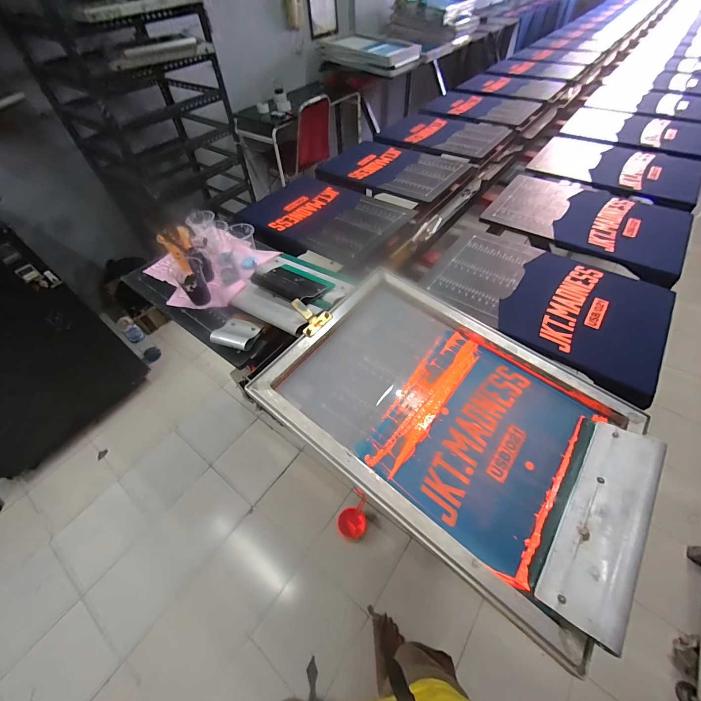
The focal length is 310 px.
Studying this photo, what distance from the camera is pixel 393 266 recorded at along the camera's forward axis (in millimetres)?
946

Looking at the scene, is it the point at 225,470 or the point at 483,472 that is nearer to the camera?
the point at 483,472

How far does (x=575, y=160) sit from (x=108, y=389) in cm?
239.5

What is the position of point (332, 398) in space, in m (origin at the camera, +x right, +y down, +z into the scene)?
(-0.039, 0.107, 0.692)

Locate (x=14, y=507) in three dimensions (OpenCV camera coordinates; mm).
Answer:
(-1401, 656, 1286)

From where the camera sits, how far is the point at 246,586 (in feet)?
3.882

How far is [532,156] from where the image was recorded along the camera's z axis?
1316 mm

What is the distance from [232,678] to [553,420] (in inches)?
52.01

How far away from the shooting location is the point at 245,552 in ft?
4.065

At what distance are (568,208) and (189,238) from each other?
1.260 metres

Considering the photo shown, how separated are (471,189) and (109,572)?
199.5 cm

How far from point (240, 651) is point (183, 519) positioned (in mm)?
509

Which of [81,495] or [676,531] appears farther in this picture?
[81,495]

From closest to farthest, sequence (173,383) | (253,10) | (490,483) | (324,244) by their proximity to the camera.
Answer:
(490,483) → (324,244) → (173,383) → (253,10)

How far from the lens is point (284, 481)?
1356mm

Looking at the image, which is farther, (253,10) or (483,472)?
(253,10)

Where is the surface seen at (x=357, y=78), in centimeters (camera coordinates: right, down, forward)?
(4.7, -190.8, 216.7)

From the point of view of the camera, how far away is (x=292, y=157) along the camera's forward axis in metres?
2.062

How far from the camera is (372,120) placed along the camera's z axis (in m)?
2.340

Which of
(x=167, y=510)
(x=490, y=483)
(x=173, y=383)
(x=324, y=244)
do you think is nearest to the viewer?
(x=490, y=483)

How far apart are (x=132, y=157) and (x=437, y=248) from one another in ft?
4.491

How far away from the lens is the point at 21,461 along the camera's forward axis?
4.449 feet

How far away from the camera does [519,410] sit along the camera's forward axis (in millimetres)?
630
